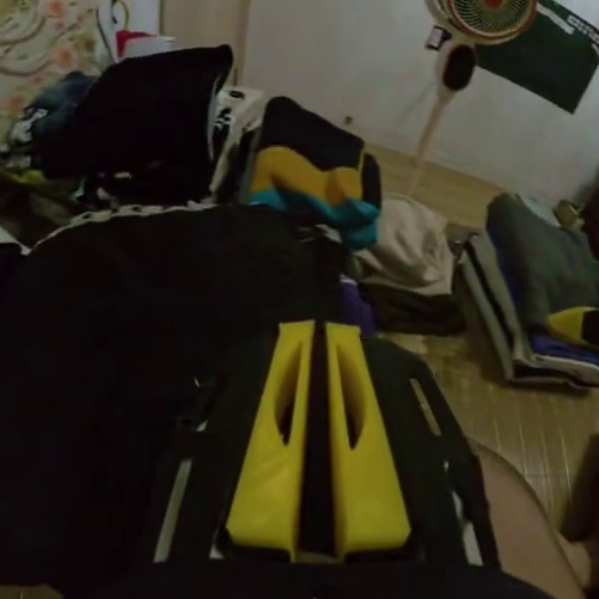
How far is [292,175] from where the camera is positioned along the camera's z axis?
0.825 meters

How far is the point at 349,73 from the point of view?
10.280 ft

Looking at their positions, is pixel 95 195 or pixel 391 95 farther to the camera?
pixel 391 95

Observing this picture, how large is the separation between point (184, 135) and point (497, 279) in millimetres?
1119

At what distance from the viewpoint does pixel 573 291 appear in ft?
3.155

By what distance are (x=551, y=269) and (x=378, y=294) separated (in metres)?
0.637

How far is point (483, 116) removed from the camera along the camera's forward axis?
3162 mm

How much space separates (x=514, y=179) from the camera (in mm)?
3643

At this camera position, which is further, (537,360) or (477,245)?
(477,245)

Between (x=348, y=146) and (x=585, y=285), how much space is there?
38.36 inches

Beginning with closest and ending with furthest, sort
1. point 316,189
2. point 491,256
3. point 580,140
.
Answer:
1. point 316,189
2. point 491,256
3. point 580,140

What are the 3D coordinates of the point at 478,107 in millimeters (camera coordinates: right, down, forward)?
(1883, -2172, 3097)

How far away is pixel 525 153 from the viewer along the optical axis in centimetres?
333.0

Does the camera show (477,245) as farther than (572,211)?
No

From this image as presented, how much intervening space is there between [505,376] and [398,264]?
0.514 m

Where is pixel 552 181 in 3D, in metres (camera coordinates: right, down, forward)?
(3.149, -1.628, 3.458)

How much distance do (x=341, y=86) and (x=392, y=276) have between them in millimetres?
3133

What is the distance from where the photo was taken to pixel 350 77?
3.157 metres

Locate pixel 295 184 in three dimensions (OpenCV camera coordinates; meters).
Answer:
(-0.011, -0.284, 0.819)

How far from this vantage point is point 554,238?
110.5 centimetres

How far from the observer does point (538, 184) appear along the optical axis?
3576 millimetres

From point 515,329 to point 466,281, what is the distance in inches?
14.12

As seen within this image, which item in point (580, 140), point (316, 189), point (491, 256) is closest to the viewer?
point (316, 189)
